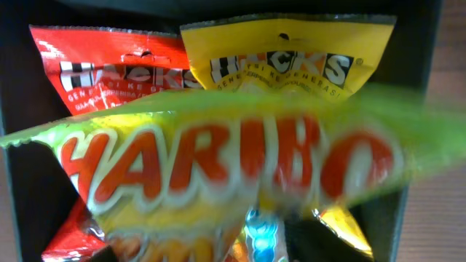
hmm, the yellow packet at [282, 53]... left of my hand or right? Right
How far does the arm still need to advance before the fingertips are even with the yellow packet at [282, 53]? About 3.0 in
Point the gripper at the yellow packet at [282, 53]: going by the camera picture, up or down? Up
